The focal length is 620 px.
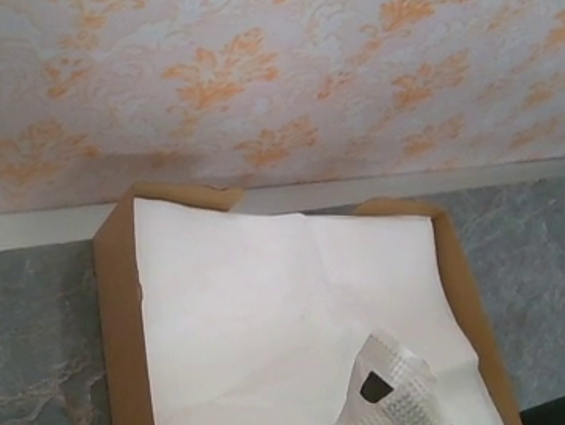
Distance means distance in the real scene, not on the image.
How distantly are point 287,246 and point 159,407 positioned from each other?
0.113 m

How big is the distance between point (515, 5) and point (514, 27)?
2.4 centimetres

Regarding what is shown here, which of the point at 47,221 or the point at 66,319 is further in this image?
the point at 47,221

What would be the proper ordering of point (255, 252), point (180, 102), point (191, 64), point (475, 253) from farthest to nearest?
point (475, 253) > point (255, 252) > point (180, 102) > point (191, 64)

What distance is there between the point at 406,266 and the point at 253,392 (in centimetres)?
13.6

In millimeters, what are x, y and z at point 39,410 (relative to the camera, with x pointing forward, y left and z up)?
(258, 106, -86)

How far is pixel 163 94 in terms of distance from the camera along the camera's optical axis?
10.50 inches

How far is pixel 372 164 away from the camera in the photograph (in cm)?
45.6

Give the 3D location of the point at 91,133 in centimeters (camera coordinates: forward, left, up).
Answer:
(27.3, 8.6, 3.5)

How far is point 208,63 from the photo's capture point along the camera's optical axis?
0.850 feet

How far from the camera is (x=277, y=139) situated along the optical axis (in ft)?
1.161

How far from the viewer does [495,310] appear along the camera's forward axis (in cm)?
46.3

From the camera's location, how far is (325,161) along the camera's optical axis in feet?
1.361

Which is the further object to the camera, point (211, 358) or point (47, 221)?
point (47, 221)

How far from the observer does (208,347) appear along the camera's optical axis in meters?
0.269

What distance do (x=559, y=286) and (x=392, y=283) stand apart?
24.4 cm

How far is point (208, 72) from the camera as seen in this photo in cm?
26.6

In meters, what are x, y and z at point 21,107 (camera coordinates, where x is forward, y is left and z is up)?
(0.236, 0.102, 0.041)

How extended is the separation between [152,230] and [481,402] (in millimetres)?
207

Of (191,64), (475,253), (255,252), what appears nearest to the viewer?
(191,64)

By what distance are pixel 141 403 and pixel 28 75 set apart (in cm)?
13.3

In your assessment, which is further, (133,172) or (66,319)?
(133,172)

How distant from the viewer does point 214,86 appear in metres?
0.277
